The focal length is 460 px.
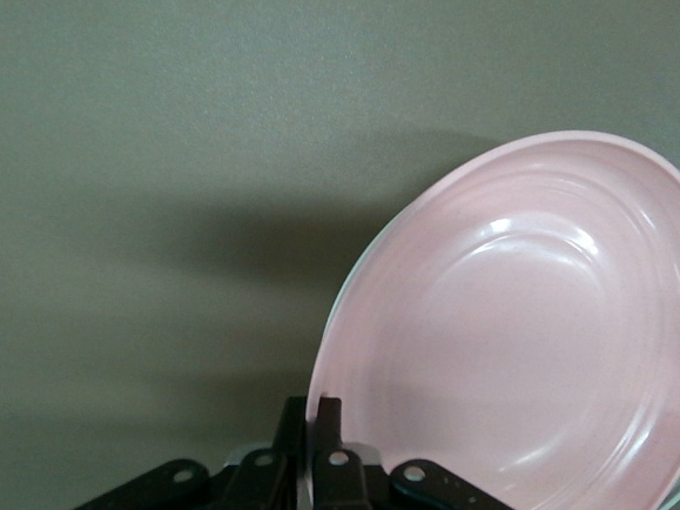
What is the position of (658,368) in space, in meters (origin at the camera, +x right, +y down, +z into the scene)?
(0.124, 0.044, 0.176)

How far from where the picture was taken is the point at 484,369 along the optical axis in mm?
176

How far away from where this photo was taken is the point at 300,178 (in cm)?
18.7

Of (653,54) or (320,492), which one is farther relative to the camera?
(653,54)

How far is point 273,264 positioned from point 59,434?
12.3 cm

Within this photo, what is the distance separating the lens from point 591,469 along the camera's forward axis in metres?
0.184

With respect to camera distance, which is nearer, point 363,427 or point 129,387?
point 363,427

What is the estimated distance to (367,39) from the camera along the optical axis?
0.581 feet

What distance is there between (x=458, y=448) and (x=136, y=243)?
0.154 m

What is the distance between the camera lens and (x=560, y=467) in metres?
0.185

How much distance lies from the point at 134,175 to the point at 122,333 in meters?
0.067

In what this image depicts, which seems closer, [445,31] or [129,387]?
[445,31]

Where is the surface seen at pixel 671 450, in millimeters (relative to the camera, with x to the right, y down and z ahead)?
(129, 76, 176)

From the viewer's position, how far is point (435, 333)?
170 millimetres

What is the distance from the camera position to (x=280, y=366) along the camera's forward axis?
0.667ft

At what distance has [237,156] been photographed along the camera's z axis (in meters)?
0.183

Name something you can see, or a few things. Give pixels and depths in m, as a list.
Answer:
- pink plate (526, 343): 0.176 m

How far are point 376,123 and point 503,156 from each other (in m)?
0.057
